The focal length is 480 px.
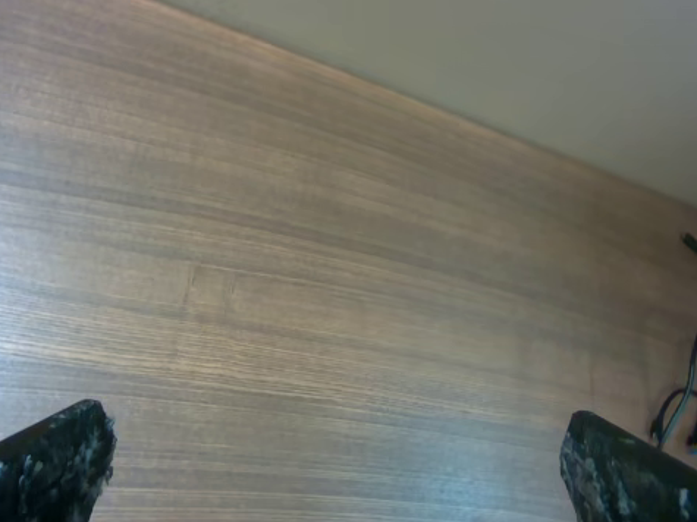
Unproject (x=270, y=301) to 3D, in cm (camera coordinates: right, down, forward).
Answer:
(-7.3, 3.8, 44.4)

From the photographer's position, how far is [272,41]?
544mm

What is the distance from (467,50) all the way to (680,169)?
41.2 cm

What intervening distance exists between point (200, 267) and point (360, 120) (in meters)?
0.262

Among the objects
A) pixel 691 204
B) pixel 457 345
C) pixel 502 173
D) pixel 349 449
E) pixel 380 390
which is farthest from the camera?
pixel 691 204

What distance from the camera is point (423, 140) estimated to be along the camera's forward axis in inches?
23.28

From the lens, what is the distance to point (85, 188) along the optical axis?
1.342ft

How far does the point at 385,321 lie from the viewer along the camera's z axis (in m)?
0.486

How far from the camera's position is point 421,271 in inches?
20.71

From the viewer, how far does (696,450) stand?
0.610 metres

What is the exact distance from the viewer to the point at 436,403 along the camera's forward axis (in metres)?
0.480

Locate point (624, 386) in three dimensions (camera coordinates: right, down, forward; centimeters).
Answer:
(34.7, 15.8, 59.6)

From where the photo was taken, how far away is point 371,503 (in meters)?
0.421

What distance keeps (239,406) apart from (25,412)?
15.7 cm

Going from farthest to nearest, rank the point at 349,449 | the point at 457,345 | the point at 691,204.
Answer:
1. the point at 691,204
2. the point at 457,345
3. the point at 349,449

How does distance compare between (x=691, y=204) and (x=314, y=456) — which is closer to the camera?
(x=314, y=456)

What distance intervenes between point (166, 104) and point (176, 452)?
12.71 inches

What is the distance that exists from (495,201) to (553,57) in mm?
176

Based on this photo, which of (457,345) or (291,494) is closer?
(291,494)

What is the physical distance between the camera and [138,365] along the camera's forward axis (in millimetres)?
381

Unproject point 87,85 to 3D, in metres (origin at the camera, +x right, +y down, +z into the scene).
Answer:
(-0.245, -0.164, 0.439)

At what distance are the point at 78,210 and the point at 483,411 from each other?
17.11 inches

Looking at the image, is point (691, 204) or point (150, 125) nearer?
point (150, 125)
